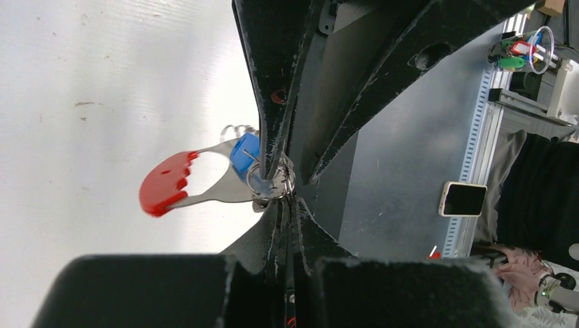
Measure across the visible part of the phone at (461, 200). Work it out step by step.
Actual size ≈ 7.9 cm
Opposite edges: (460, 216), (464, 183)
Apparent size = √((464 − 460)² + (216 − 183)²) = 33 px
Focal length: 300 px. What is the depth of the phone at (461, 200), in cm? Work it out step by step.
Depth = focal length × actual size ÷ apparent size = 300 × 7.9 ÷ 33 = 71.8 cm
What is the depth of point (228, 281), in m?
0.032
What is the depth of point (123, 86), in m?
0.334
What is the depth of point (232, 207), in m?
0.426
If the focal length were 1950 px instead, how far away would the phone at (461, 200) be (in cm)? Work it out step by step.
Depth = focal length × actual size ÷ apparent size = 1950 × 7.9 ÷ 33 = 466.8 cm
